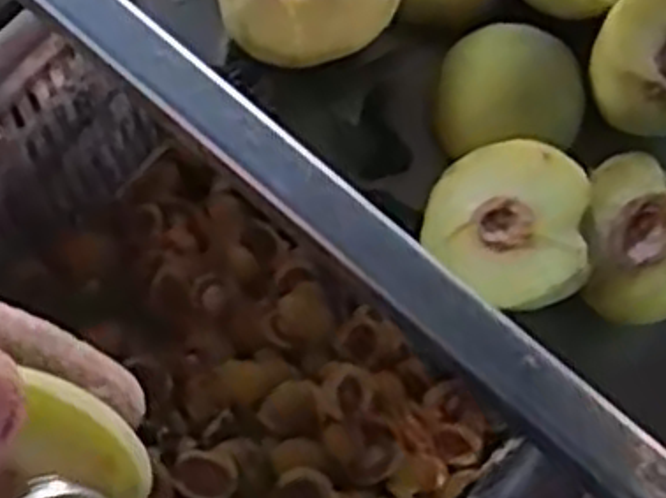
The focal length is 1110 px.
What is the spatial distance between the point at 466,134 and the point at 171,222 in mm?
376

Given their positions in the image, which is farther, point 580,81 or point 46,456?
point 580,81

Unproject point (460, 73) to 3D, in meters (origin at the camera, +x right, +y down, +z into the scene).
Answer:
(0.049, -0.067, 0.425)

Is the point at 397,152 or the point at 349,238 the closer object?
the point at 349,238

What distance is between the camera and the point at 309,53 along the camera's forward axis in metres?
0.411

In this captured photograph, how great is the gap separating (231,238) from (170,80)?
1.261 feet

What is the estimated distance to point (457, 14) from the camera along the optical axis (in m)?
0.441

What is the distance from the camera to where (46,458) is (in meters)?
0.215

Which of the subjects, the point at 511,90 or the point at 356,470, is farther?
the point at 356,470

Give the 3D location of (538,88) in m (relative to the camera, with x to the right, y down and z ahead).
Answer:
(0.076, -0.060, 0.415)

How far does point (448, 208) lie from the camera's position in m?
0.404

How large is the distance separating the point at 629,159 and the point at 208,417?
13.04 inches

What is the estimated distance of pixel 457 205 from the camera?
40.3 cm

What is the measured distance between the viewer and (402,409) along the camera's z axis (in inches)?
26.26

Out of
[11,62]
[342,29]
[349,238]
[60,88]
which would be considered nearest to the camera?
[349,238]

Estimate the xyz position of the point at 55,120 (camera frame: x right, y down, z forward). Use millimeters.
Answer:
(-163, -76, 643)

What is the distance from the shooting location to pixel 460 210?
0.401 meters

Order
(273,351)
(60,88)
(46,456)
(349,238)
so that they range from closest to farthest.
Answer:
(46,456) < (349,238) < (60,88) < (273,351)

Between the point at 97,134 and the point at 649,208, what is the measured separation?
405mm

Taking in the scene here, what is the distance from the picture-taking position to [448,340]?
352mm

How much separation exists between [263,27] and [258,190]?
77 mm

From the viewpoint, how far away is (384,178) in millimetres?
432

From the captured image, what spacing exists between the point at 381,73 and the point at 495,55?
4.6 centimetres
